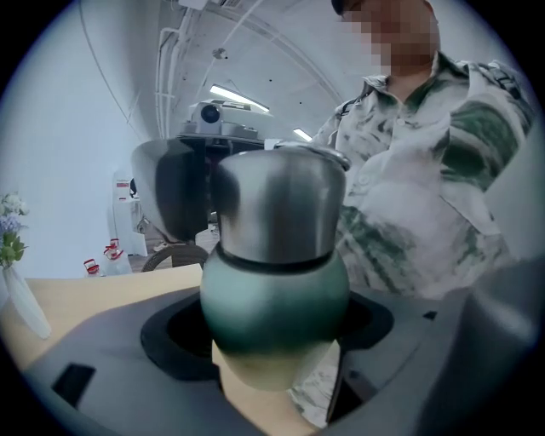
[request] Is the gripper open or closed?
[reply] Partly open, around a flask
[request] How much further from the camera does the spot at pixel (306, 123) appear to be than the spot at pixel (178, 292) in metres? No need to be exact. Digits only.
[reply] 3.73
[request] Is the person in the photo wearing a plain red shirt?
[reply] No, it's patterned white and green.
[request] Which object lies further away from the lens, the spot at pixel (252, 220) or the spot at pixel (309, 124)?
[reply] spot at pixel (309, 124)
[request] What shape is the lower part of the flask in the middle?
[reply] It is rounded and bulbous, narrowing toward the bottom.
